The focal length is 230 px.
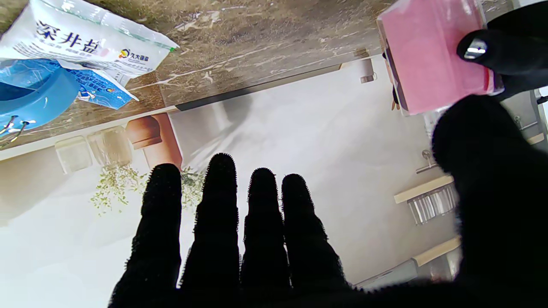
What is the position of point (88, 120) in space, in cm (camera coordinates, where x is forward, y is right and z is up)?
(44.6, -34.1, 6.3)

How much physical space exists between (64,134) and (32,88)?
1.201 ft

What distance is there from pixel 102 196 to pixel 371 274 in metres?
0.79

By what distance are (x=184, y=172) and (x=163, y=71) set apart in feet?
1.16

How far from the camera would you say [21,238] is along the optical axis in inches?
20.71

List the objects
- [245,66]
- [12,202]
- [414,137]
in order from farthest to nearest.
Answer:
[414,137] > [12,202] > [245,66]

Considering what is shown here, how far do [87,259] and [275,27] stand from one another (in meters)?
0.66

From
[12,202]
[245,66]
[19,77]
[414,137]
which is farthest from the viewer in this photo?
[414,137]

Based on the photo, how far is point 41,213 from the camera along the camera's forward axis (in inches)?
21.09

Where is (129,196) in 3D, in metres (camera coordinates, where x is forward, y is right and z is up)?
(0.582, -0.341, -0.109)

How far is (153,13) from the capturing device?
0.19 meters

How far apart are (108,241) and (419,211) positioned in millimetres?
910

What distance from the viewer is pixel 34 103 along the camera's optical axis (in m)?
0.19

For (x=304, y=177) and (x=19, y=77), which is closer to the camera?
(x=19, y=77)

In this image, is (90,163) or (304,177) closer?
(90,163)

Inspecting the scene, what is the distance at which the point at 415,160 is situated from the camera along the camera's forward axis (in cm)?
76.7

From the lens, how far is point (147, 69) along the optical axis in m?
0.22

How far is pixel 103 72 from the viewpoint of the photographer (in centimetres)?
22.2

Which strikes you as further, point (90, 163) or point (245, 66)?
point (90, 163)

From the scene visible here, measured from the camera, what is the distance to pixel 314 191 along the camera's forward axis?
27.47 inches

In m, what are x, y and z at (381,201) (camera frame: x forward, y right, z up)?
(0.738, 0.364, -0.153)

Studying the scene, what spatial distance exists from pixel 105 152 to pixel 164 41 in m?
0.48

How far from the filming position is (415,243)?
2.489 feet
